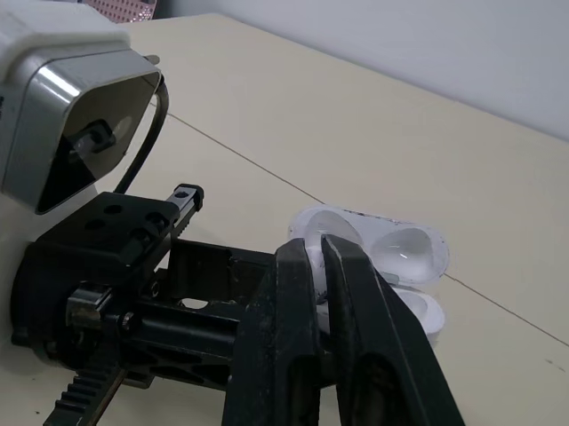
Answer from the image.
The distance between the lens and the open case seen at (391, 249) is 4.2 inches.
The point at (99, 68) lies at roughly 3.3 inches from the camera.
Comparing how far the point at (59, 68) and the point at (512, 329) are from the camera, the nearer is the point at (59, 68).
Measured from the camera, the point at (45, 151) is 3.1 inches away.
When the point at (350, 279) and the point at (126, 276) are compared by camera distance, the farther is the point at (126, 276).
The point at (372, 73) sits 24.7 inches from the camera.
